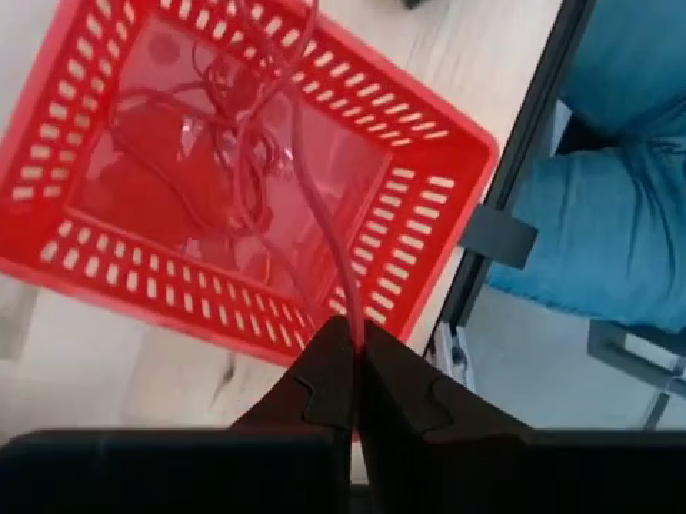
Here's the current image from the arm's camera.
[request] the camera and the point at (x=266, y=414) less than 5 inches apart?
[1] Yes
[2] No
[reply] [1] Yes
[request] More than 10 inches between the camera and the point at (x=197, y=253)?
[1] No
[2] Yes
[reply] [1] No
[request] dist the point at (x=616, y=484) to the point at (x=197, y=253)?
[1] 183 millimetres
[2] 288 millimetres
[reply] [1] 183 millimetres
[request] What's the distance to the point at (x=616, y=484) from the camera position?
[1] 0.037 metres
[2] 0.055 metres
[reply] [1] 0.037 metres
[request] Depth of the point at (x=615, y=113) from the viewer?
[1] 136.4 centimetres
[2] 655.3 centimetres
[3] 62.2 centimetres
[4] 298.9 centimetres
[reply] [3] 62.2 centimetres
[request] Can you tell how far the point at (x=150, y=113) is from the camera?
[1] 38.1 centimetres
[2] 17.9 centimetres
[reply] [2] 17.9 centimetres
